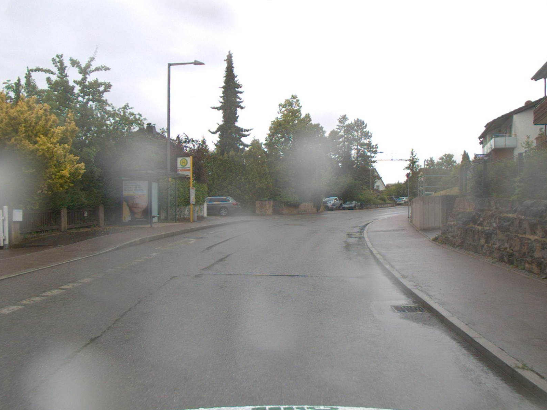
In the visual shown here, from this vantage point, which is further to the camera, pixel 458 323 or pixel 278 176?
pixel 278 176

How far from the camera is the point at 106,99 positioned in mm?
22093

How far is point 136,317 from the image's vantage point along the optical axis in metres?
7.15

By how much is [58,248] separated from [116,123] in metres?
8.29

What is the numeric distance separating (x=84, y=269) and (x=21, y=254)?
11.3 feet

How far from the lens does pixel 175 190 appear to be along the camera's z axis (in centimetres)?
3078

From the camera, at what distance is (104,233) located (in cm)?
1895

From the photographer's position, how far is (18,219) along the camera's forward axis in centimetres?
1615

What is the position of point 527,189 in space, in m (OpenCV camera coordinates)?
(5.66, -0.33, 12.39)

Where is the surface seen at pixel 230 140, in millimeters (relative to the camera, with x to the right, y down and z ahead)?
(-4130, -5948, 53028)

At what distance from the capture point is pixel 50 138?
16.7 metres

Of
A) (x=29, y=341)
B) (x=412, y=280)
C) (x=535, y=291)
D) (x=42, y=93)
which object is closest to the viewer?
(x=29, y=341)

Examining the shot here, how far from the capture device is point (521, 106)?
165 feet

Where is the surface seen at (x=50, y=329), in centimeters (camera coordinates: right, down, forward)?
(-260, 138, 638)

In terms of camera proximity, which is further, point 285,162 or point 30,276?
point 285,162

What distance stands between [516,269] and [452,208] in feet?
23.3

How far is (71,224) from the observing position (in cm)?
2038

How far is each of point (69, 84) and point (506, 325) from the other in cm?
1974

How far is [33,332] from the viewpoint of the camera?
6.27 m

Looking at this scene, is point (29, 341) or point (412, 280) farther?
point (412, 280)

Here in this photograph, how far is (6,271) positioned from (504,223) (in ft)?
35.1

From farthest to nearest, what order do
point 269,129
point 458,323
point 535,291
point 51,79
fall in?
point 269,129, point 51,79, point 535,291, point 458,323

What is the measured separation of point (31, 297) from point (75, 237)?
9652 millimetres
